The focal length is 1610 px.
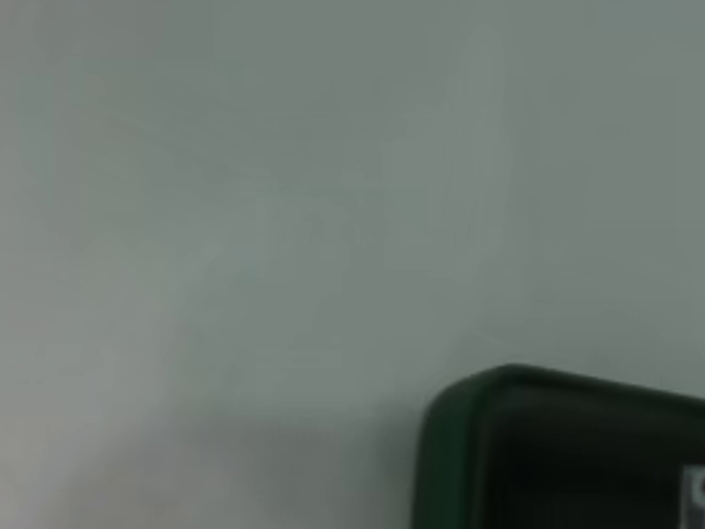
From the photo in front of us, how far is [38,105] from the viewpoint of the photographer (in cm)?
22.3

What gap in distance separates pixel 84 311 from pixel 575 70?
9.2 centimetres

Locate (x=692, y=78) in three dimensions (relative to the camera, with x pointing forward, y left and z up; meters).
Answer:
(0.271, -0.058, 0.032)

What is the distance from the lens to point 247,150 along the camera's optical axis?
0.233 meters

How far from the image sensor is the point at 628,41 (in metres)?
0.267

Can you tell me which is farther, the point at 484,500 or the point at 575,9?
the point at 575,9

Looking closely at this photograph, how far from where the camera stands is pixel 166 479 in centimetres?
21.8

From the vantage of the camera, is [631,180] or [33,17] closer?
[33,17]

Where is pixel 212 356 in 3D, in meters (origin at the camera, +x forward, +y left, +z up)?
(0.225, 0.019, -0.013)

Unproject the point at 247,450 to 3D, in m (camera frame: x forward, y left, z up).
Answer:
(0.224, 0.014, -0.025)

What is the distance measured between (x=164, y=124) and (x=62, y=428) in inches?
1.78

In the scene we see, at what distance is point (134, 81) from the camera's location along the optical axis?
22.9 cm

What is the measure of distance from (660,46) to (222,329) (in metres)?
0.094

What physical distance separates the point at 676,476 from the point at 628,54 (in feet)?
0.236

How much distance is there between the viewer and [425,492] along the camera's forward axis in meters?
0.227

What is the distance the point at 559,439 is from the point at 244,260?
52mm

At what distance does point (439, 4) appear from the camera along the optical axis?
253 millimetres

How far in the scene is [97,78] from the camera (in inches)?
8.94

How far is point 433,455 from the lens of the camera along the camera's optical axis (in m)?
0.227

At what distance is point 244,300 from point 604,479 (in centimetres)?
5.9
